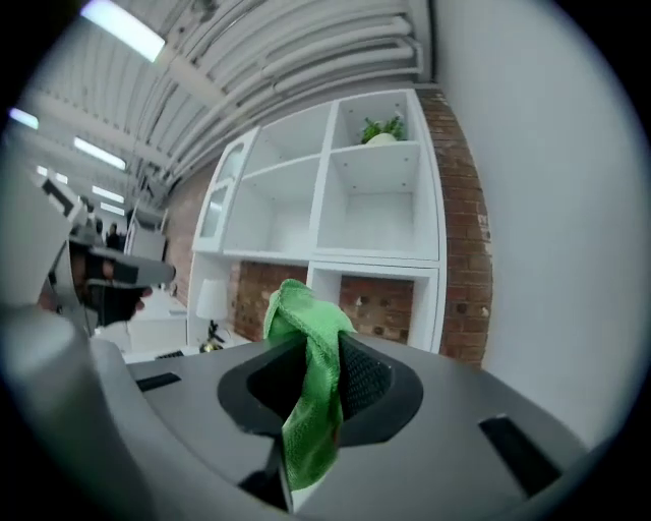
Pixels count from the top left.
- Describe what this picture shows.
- A gripper holds a green cloth in front of a white shelving unit against a brick wall, in a room with exposed ceiling pipes.
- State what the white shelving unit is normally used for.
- It is used for storing and displaying things.
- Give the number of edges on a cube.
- Twelve
- From this vantage point, how far off is the plant at x=381, y=129? Reply in plain English.
- Along the camera's viewing axis, the plant at x=381, y=129 is 400 millimetres out.
- Estimate how far the plant at x=381, y=129 lies from the spot at x=423, y=272 in the physical scene. Reply in plain English.
- The actual distance between the spot at x=423, y=272 and the plant at x=381, y=129 is close to 465 millimetres.
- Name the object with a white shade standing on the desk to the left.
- A table lamp
